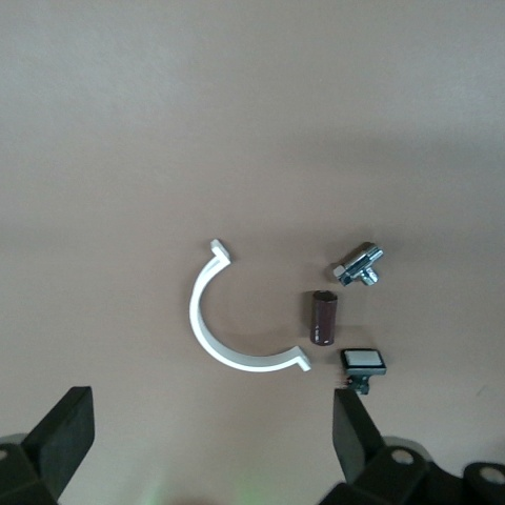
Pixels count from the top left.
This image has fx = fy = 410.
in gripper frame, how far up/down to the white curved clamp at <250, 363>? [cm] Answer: down 10.2 centimeters
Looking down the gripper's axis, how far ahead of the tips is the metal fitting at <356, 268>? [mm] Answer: around 302 millimeters
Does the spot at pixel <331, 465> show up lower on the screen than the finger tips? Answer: yes
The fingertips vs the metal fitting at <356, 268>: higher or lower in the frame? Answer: lower
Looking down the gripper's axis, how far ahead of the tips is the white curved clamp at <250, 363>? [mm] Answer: around 341 millimeters
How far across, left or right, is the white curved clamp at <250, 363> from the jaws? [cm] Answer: right 2.5 centimeters
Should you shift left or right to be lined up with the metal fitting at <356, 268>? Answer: right
